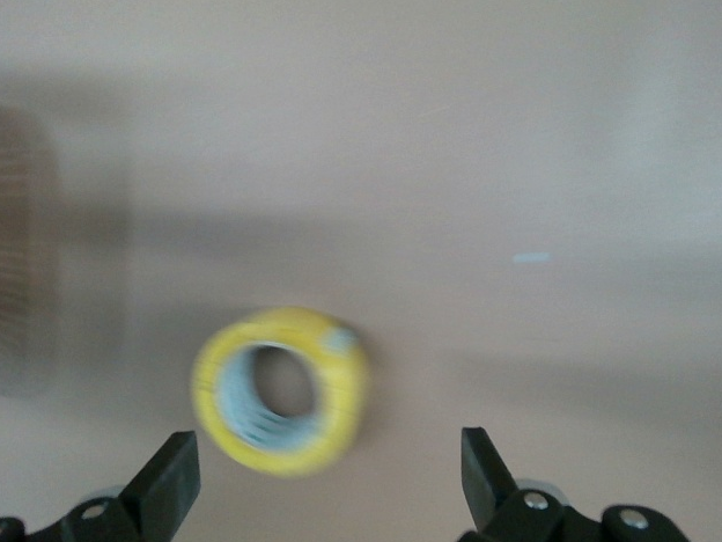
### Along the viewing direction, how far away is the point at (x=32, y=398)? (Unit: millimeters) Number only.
393

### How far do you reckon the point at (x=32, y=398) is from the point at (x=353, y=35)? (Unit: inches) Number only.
16.0

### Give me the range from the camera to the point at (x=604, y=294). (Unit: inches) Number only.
12.1

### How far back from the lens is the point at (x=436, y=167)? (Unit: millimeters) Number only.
314

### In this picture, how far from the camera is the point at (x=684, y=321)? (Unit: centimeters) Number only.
30.2

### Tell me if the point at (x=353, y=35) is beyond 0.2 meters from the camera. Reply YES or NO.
YES

